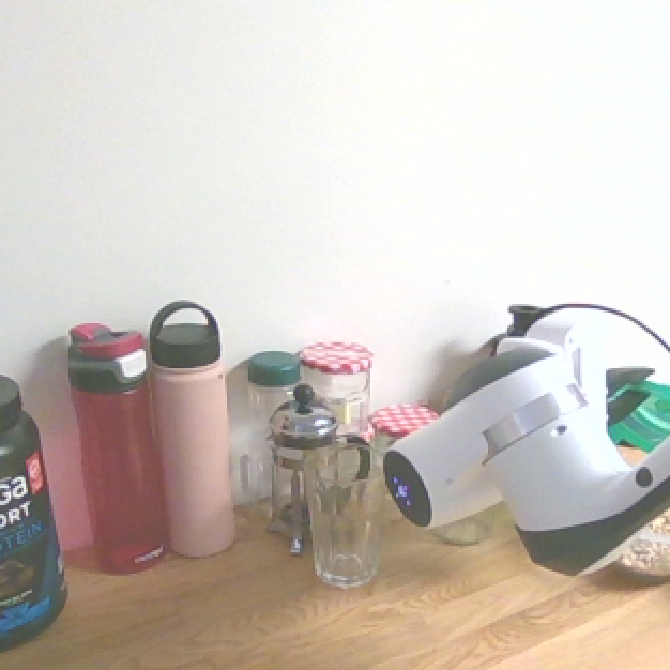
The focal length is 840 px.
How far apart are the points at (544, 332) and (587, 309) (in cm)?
5.3
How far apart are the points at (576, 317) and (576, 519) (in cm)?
23.2
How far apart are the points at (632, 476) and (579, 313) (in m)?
0.239
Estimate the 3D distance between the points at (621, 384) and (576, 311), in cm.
11.7
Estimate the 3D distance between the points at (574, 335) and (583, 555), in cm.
23.3
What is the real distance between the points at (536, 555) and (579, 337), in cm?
23.3
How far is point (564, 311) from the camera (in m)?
0.784
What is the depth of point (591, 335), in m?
0.789
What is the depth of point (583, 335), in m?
0.778
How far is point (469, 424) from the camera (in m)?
0.638
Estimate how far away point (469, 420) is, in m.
0.638
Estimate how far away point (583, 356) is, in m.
0.787
